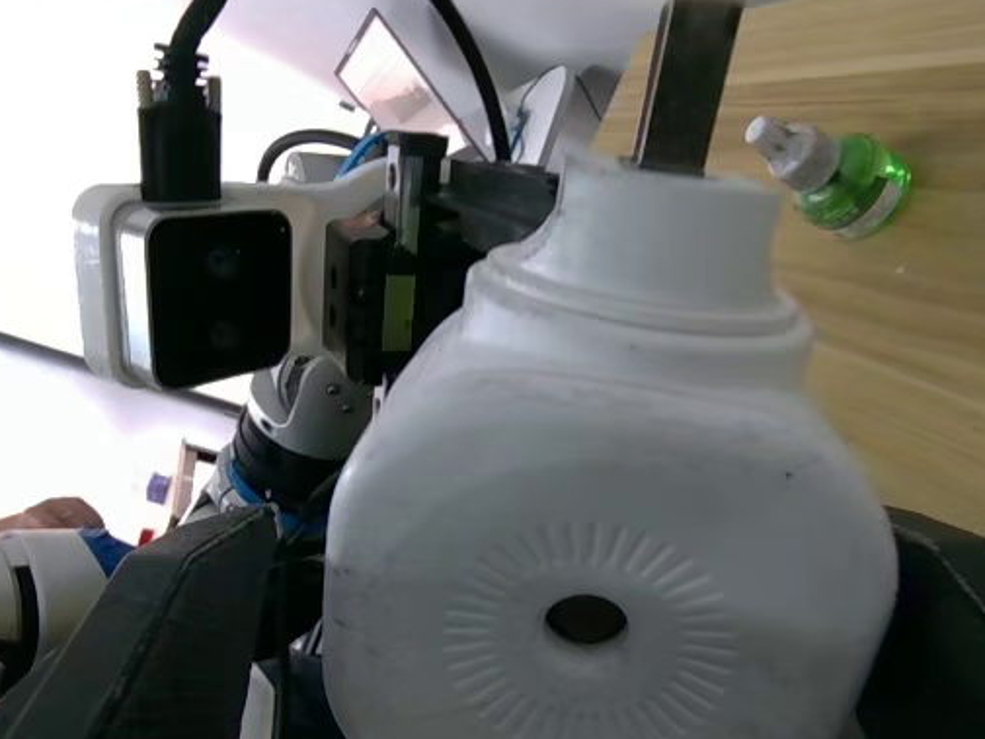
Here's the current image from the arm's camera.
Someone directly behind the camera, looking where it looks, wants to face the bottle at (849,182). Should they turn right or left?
Right

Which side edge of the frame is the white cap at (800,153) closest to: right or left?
Right

